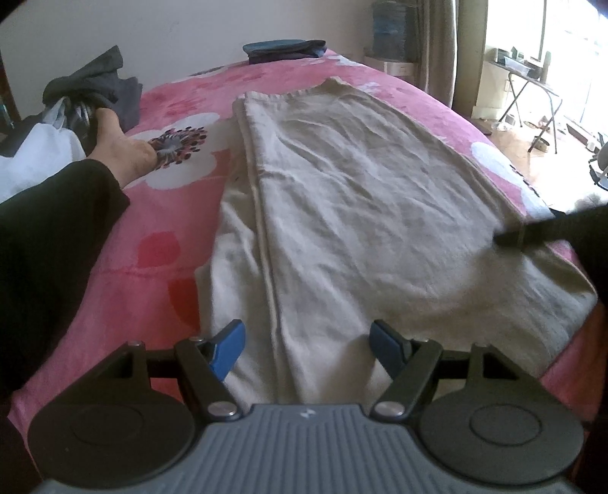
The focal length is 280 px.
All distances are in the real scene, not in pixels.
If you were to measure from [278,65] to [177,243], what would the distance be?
690mm

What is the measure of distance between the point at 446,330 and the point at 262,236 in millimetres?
138

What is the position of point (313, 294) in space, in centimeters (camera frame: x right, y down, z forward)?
(0.6, 2.0, 17.2)

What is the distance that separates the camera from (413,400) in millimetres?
64

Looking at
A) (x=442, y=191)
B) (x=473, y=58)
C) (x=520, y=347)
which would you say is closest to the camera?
(x=520, y=347)

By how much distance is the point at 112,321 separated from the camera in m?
0.191

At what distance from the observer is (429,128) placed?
1.069 feet

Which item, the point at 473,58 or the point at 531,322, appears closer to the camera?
the point at 531,322

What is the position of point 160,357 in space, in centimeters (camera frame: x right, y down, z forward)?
(-5.2, 3.5, 8.9)

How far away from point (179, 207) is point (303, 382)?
0.226m

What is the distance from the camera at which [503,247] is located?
186 mm

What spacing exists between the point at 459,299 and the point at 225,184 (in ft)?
0.767

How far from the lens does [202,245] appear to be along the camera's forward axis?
23.6 centimetres

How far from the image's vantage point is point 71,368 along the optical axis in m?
0.163

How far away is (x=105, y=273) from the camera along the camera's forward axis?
8.87 inches

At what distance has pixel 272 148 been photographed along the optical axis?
264 mm

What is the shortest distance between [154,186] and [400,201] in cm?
28.5

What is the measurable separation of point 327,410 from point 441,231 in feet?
0.589

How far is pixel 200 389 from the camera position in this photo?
0.231 feet

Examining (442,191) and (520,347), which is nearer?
(520,347)

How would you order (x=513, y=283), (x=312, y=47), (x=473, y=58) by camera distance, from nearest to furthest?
(x=513, y=283), (x=312, y=47), (x=473, y=58)

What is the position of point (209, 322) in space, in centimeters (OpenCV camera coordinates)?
(-5.9, 3.8, 16.9)

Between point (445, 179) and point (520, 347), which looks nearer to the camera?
point (520, 347)
